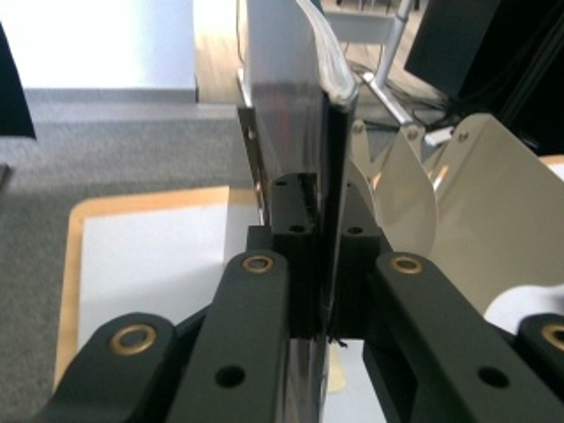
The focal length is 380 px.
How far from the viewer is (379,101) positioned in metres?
2.09

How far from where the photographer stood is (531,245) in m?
0.28

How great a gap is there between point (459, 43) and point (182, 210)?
182.1 centimetres

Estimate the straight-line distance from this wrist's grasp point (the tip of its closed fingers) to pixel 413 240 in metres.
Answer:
0.21

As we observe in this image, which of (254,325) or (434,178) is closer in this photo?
(254,325)

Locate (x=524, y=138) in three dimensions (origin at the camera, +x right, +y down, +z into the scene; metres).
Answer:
(1.064, -0.321, 1.657)

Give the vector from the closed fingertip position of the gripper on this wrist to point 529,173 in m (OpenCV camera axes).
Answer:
(0.172, -0.030, 0.166)

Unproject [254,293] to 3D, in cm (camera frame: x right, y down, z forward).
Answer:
(-0.5, 1.4, 6.8)

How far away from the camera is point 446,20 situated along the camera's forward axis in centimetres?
181.8

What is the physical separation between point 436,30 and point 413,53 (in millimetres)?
208

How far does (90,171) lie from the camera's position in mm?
1366

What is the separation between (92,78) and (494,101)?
1772 mm

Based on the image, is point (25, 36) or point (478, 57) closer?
point (25, 36)

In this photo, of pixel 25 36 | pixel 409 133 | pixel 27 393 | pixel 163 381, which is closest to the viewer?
pixel 163 381

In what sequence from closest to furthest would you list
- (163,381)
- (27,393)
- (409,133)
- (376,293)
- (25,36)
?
(163,381) < (376,293) < (409,133) < (27,393) < (25,36)

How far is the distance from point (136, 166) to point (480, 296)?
1.32 meters

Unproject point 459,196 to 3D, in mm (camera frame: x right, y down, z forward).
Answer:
(165, -14, 352)

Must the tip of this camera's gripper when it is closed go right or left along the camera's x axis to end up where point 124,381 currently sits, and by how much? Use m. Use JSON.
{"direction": "left", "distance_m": 0.032}

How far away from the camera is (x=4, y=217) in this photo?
1176mm

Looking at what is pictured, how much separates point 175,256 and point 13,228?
41.29 inches

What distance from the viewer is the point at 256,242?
9.3 centimetres

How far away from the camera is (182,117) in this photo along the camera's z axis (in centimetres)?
168.4

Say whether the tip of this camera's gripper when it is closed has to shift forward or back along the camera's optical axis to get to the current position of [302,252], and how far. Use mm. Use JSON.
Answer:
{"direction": "back", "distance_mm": 29}

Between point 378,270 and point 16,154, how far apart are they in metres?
1.64

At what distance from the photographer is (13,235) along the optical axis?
1.13 metres

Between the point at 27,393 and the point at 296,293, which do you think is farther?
the point at 27,393

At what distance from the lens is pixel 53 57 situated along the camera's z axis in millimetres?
1464
